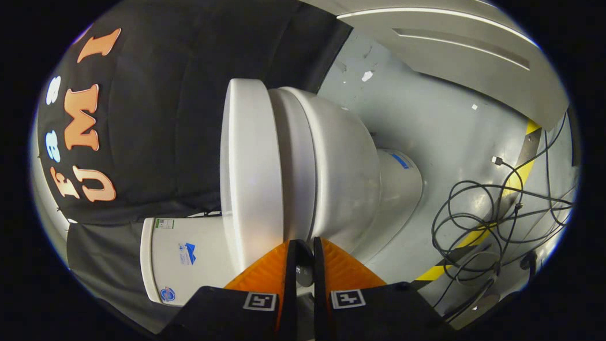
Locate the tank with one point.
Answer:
[190, 258]

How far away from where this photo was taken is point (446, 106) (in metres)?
0.220

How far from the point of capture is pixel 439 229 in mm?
232

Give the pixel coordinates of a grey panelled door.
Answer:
(438,21)

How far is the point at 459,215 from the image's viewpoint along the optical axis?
0.668ft

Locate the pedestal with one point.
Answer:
(400, 182)

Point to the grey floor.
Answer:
(438, 125)

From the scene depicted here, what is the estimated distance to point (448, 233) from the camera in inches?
8.47

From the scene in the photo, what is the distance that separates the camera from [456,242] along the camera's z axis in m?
0.198

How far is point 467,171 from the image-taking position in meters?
0.201

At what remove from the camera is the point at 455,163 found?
0.221m
